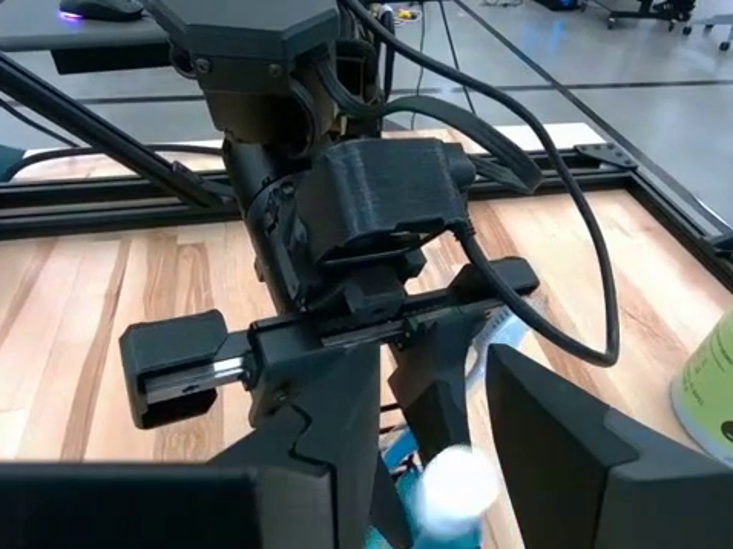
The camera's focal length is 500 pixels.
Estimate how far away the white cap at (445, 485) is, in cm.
18.1
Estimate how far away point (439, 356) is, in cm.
20.5
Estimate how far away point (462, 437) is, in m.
0.196
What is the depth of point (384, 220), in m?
0.161
